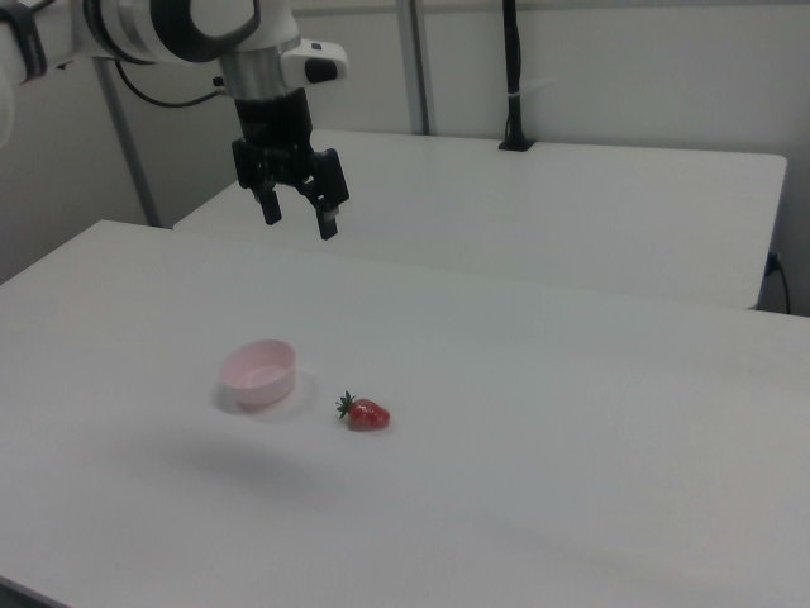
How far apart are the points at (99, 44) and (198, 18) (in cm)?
12.4
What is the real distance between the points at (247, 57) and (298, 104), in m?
0.07
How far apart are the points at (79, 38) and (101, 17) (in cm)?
3.7
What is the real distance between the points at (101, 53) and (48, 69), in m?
0.06
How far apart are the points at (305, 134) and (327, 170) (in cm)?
4.7
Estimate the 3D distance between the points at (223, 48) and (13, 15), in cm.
17.5
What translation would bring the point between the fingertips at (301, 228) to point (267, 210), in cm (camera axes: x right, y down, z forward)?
-4.2, -2.2, 0.9
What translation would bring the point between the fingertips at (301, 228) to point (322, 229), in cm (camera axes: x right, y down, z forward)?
2.8, 0.5, -4.0
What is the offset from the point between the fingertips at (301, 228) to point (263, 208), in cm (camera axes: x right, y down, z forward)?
-4.6, -2.5, 0.6
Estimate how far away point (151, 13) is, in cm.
65.5
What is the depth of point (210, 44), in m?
0.69
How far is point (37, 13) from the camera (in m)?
0.67
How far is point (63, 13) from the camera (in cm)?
69.7
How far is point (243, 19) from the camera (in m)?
0.70
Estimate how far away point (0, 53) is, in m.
0.57
